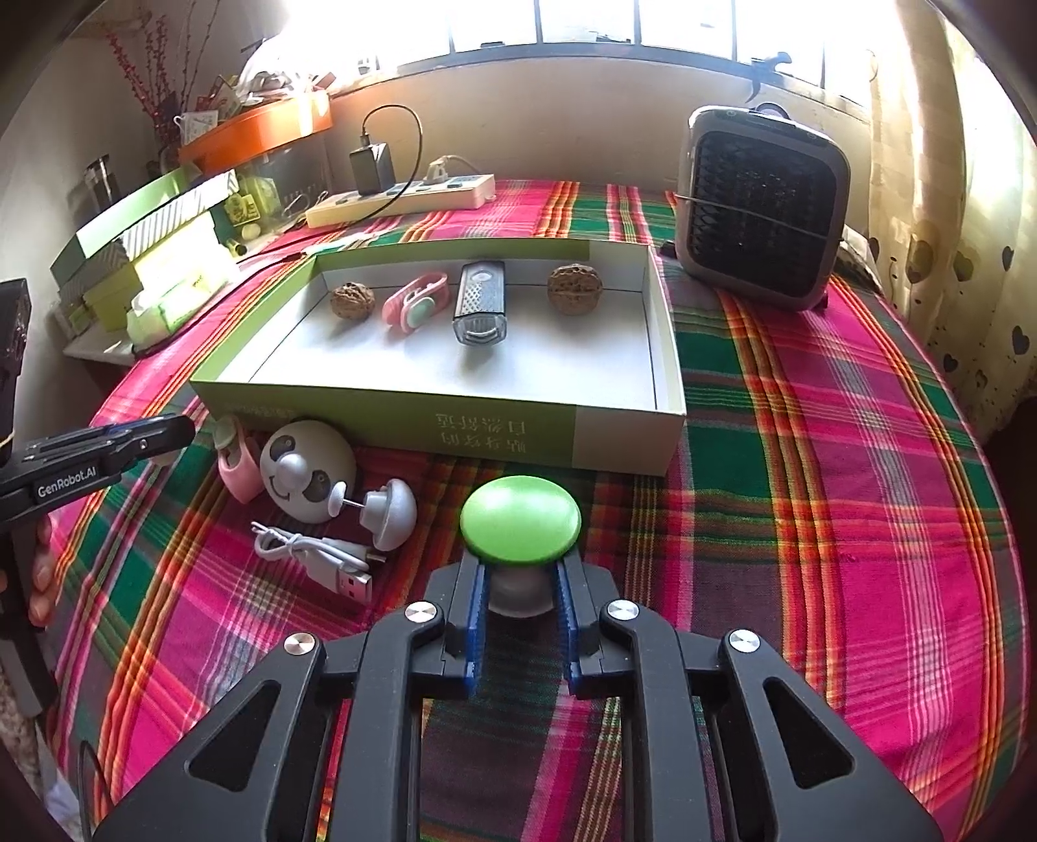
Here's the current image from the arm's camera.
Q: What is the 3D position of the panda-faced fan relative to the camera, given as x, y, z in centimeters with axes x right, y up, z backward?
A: (-8.0, -1.4, -14.0)
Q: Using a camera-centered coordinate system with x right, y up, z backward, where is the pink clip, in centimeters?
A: (-5.8, 7.3, -21.8)
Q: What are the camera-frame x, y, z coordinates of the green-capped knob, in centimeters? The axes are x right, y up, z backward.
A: (0.1, -2.3, -10.8)
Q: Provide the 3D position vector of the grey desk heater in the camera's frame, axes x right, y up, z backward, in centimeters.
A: (15.1, 13.6, -18.5)
